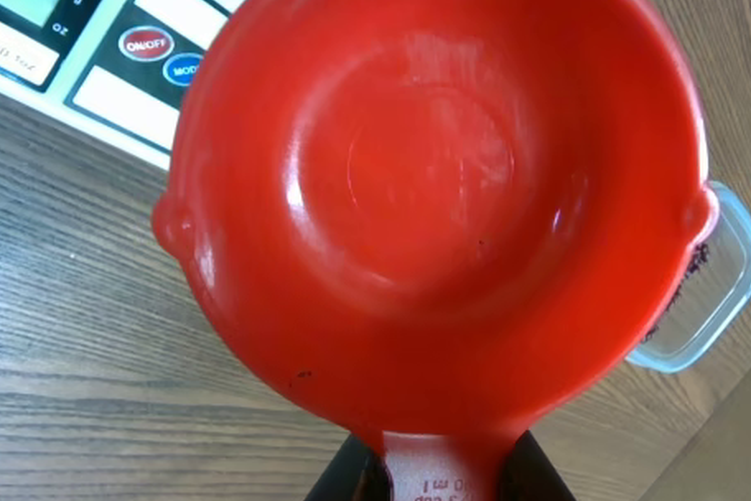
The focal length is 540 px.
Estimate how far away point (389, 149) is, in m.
0.093
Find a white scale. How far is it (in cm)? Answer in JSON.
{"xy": [81, 32], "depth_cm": 16.3}
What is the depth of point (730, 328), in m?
0.624
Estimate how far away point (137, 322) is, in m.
0.237
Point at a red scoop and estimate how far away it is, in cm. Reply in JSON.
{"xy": [437, 211], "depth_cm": 9.6}
